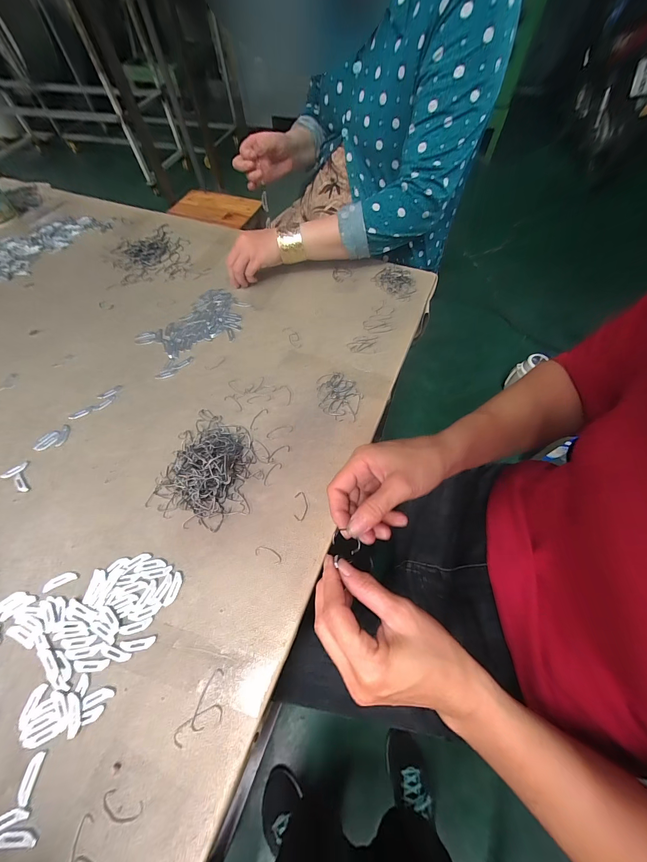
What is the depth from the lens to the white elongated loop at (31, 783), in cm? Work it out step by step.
Edges: (40, 751), (19, 807)
Physical size across the line of sight ≈ 5.4 cm
Size in pixels = sqrt((40 - 19)^2 + (807 - 751)^2) = 60 px
Focal length ≈ 310 px
Depth = focal length * physical size / size in pixels = 310 * 5.4 / 60 = 27.9 cm
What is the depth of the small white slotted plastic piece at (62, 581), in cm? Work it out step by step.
Edges: (41, 591), (77, 574)
Physical size across the line of sight ≈ 4.6 cm
Size in pixels = sqrt((77 - 41)^2 + (591 - 574)^2) = 40 px
Depth = focal length * physical size / size in pixels = 310 * 4.6 / 40 = 35.6 cm
